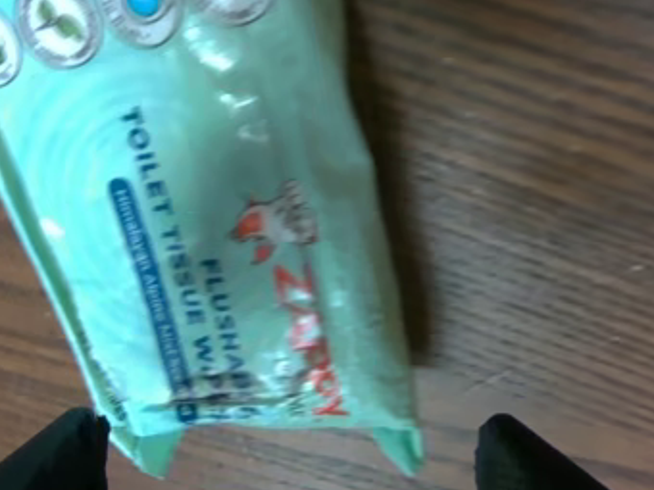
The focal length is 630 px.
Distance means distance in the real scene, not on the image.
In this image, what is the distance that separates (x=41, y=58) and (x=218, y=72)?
2.9 centimetres

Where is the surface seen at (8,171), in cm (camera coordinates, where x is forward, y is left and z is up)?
(10.8, 5.6, 1.3)

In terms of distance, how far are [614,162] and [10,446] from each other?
0.194m

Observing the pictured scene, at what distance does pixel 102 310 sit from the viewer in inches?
4.61

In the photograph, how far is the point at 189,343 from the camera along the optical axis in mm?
116

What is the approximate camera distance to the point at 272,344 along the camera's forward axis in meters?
0.113

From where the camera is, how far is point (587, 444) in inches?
5.51

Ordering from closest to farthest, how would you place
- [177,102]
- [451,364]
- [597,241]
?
[177,102] < [597,241] < [451,364]

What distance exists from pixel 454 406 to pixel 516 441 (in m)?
0.061

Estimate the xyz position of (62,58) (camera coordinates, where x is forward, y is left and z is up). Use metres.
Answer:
(0.093, 0.041, 0.029)

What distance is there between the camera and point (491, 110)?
4.25 inches

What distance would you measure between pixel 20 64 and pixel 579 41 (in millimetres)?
89

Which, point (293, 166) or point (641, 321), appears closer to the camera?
point (293, 166)

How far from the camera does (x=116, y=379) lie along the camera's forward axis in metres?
0.123

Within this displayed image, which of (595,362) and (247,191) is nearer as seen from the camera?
(247,191)

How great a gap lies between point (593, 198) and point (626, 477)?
7.0 centimetres

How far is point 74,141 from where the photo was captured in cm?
10.1

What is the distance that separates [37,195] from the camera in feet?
0.356

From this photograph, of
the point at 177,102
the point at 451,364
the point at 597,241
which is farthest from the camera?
the point at 451,364

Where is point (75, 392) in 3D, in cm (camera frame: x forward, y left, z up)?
(17.7, 7.2, -4.2)

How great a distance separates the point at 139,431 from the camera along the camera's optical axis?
13.0 centimetres

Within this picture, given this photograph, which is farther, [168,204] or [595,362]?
[595,362]

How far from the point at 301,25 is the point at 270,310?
49mm
